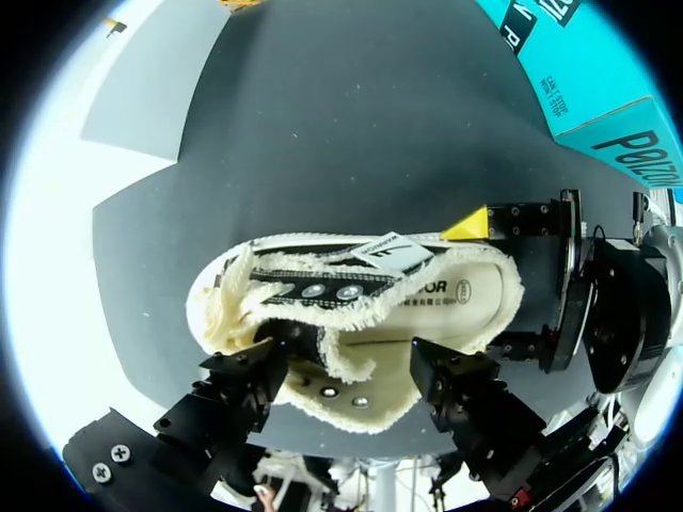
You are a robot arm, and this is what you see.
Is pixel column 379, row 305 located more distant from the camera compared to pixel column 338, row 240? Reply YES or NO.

NO.

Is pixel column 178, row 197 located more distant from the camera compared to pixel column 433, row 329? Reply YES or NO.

YES.

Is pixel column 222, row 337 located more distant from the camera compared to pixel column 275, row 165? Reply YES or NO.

NO.

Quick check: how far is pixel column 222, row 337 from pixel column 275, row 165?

~14.3 cm.

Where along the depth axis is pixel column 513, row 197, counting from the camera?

~15.4 cm.

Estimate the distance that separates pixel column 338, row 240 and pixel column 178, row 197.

~19.6 cm.

